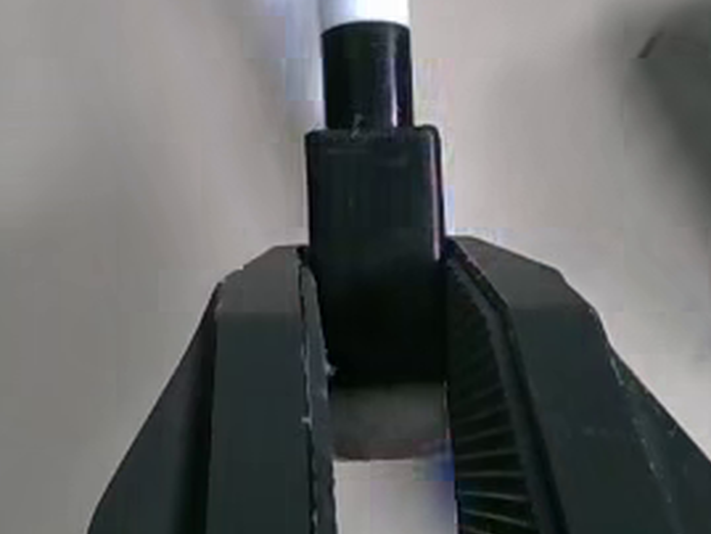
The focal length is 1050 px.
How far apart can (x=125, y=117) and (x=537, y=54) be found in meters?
0.076

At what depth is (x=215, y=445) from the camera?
0.222ft

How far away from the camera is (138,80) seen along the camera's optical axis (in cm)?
17.3

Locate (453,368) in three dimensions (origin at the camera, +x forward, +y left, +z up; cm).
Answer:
(9.3, -0.8, -0.9)

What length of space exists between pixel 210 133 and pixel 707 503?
12.0cm

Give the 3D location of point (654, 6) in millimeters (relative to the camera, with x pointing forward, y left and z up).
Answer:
(201, -57, 50)

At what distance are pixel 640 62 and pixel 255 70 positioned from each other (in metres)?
0.073

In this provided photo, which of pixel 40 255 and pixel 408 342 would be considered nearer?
pixel 408 342

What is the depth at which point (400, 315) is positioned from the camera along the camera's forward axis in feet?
0.316

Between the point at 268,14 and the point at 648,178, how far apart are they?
0.075m

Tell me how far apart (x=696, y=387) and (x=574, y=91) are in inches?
2.22

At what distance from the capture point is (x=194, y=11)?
0.179 m

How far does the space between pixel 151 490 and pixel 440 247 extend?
3.9 centimetres

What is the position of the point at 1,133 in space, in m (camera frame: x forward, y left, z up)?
(0.164, 0.057, 0.022)

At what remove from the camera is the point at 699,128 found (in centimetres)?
19.5

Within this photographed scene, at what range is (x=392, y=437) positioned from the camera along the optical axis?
9.7 cm

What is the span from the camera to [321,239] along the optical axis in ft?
0.316

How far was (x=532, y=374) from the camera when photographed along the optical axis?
0.241 ft

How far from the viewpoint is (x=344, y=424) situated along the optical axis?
9.7 cm
